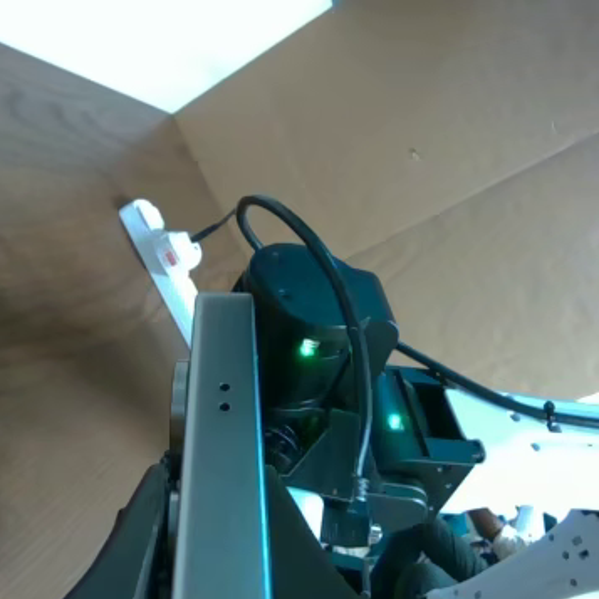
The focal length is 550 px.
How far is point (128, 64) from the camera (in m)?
0.827
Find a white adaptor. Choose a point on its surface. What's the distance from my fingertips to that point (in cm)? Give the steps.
Where the fingertips would meet: pixel (223, 496), depth ≈ 9.5 cm
White adaptor: pixel (170, 254), depth ≈ 65.5 cm
Forward = object depth - fingertip depth = 65.5 - 9.5 = 56.0 cm
Right of the fingertips ≈ -6.9 cm
Down from the fingertips ≈ -9.2 cm
Straight-line distance = sqrt(forward^2 + right^2 + down^2) = sqrt(56.0^2 + (-6.9)^2 + (-9.2)^2) = 57.2 cm
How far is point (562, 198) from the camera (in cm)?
88.6
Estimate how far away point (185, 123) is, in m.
1.087
